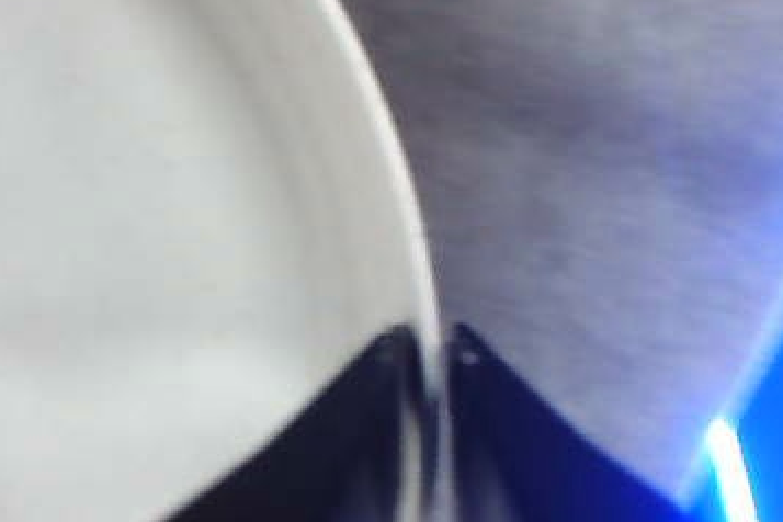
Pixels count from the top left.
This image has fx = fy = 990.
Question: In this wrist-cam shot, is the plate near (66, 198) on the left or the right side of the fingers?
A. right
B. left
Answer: B. left

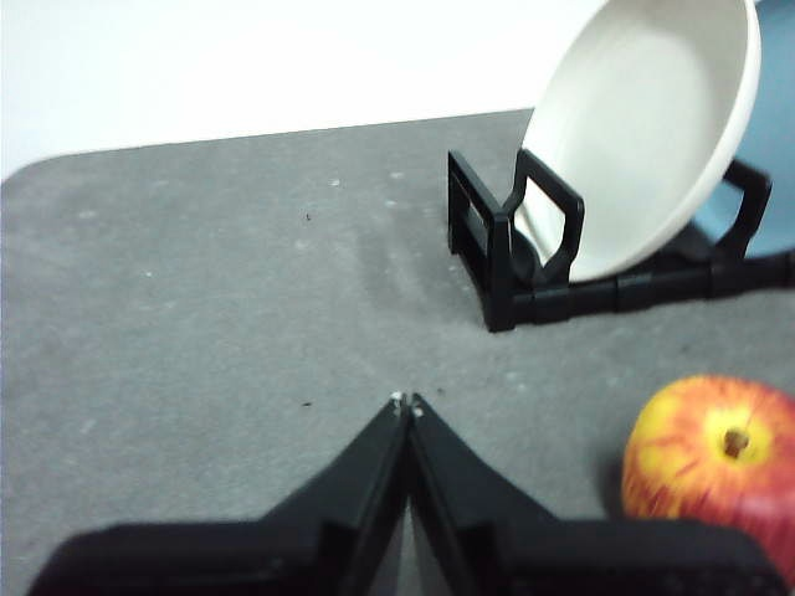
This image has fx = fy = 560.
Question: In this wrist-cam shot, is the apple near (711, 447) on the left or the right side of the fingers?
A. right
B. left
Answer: A. right

